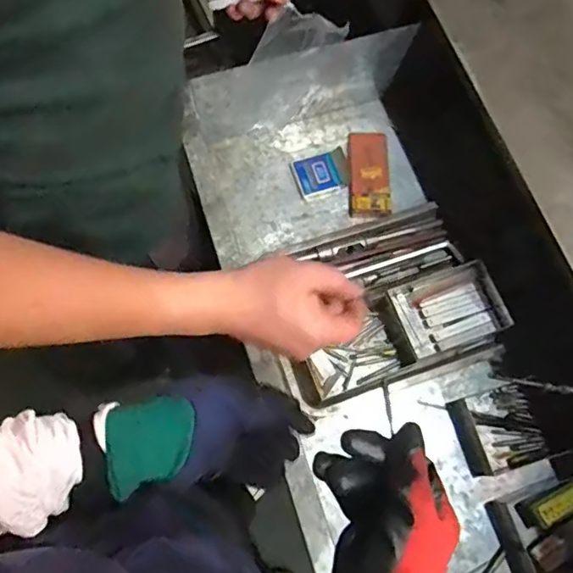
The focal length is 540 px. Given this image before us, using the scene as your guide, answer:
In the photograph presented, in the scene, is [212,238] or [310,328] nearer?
[310,328]

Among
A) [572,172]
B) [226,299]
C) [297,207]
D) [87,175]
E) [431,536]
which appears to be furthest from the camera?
[297,207]

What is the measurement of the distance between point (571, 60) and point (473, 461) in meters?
0.568

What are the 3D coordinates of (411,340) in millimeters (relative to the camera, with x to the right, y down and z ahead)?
(185, 80, 796)

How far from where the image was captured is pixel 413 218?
850mm

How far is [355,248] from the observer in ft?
2.695

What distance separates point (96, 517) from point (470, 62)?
2.302 feet

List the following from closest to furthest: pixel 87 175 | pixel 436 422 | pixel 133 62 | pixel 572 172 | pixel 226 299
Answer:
pixel 226 299 → pixel 133 62 → pixel 87 175 → pixel 572 172 → pixel 436 422

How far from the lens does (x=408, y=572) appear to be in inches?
12.31

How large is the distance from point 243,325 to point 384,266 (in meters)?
0.464

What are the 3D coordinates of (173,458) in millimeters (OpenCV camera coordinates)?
(-86, 130, 409)

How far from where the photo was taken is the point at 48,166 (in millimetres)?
464

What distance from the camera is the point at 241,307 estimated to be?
1.290ft

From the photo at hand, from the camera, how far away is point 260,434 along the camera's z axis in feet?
1.552

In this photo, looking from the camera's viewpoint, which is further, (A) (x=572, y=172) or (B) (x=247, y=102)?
(B) (x=247, y=102)

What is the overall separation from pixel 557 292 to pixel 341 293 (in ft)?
1.453

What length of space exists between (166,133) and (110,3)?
18.0 centimetres

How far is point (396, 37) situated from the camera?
0.801m

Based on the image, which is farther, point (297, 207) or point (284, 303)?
point (297, 207)

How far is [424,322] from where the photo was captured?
0.805 metres

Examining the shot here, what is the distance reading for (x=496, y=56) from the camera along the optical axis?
2.406ft

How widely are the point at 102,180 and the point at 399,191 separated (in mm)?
491

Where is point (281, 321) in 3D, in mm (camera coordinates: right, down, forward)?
(-3, 26, 399)
